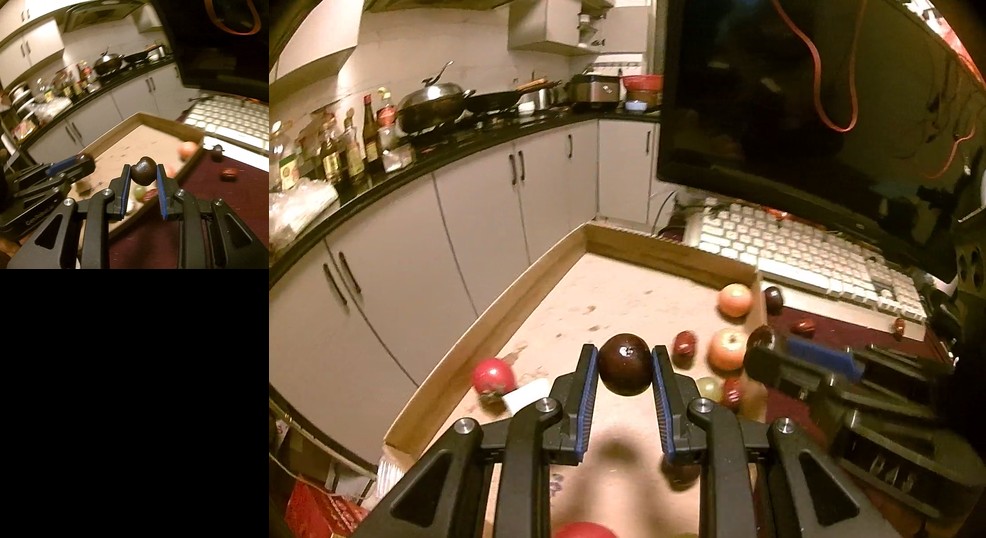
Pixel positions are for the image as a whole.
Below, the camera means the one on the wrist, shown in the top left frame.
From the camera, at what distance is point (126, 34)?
1233 mm

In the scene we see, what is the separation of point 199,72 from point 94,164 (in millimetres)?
328

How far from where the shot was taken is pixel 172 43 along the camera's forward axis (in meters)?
0.270

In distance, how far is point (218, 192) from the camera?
0.142 m

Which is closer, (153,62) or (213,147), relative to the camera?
(213,147)

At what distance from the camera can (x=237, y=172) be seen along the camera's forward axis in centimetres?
13.8

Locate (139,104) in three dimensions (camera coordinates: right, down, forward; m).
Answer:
(0.038, -0.256, 1.071)

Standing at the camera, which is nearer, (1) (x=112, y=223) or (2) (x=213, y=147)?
(1) (x=112, y=223)

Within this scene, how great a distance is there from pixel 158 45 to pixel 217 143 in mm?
1175

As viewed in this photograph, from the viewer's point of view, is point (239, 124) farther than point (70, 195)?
No

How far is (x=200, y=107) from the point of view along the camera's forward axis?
0.265m

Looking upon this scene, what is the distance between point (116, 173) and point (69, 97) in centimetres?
91.8

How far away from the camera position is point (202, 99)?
274 mm

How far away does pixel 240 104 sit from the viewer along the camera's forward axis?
208 mm

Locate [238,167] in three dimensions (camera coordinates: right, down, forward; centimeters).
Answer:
(17.2, 5.4, 15.3)

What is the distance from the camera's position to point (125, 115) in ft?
3.361

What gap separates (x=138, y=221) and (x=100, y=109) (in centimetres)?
83.4
